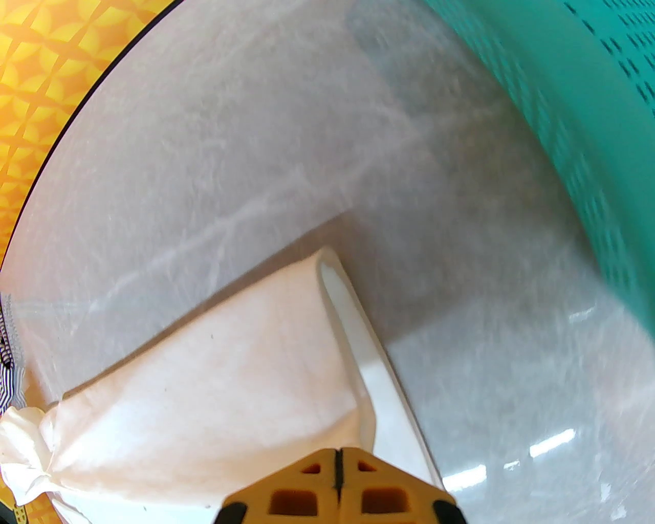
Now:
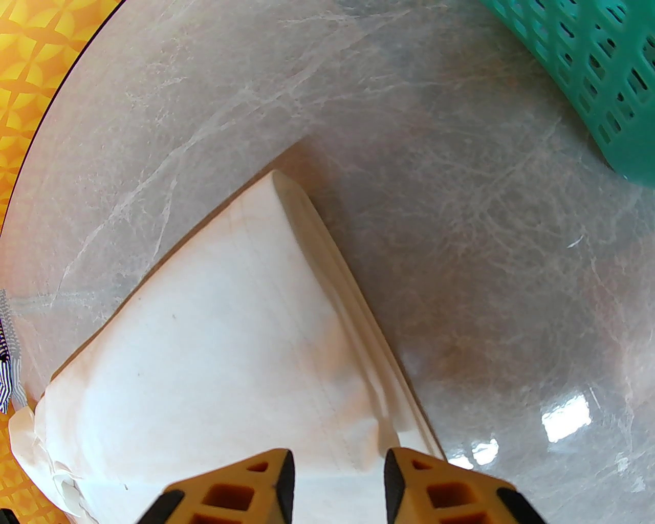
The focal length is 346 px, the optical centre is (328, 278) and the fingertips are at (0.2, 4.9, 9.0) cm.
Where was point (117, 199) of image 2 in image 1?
[156, 252]
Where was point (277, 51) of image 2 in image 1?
[328, 138]
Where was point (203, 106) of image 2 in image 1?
[251, 180]
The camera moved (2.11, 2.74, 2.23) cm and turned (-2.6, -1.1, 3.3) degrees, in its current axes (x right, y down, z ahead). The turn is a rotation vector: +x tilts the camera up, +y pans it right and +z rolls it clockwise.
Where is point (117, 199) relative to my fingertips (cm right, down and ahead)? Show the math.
In image 1: (156, 252)
Lens distortion: too large to triangulate
Depth: about 16.7 cm
Right of the camera: about -12.3 cm
Down from the camera: about -4.6 cm
Offset = (right, down, depth) - fingertips = (-12.3, -4.6, 16.7) - (0.2, 4.9, 9.0) = (-12.5, -9.5, 7.7) cm
Would closing now pinch that exact spot? no
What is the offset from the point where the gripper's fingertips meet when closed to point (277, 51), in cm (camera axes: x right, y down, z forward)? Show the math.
In image 1: (328, 138)
Lens distortion: too large to triangulate
Depth: about 12.1 cm
Right of the camera: about -2.2 cm
Down from the camera: about -9.8 cm
Offset = (right, down, depth) - fingertips = (-2.2, -9.8, 12.1) - (0.2, 4.9, 9.0) = (-2.4, -14.7, 3.1) cm
Would closing now pinch that exact spot? no
